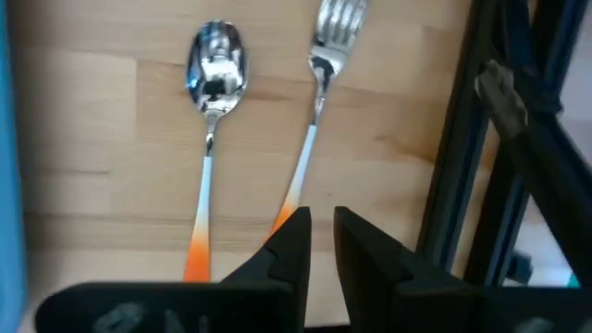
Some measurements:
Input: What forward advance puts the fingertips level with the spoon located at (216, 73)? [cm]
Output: 7.0 centimetres from the fingertips.
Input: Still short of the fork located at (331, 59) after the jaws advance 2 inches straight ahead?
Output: yes
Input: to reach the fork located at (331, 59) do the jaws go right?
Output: yes
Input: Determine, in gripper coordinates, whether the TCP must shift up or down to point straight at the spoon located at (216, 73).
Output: To aim directly at the spoon located at (216, 73), the end effector must shift, in its own frame, up.
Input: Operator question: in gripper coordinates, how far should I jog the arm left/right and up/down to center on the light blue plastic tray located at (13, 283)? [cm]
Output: Move the gripper 15.4 centimetres to the left and 5.3 centimetres down.
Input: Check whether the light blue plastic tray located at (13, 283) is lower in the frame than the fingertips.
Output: Yes.
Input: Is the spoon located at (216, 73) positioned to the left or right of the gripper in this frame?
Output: Pretty sure it's left.
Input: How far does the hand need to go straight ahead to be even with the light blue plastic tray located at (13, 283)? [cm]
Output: 2.4 centimetres more.
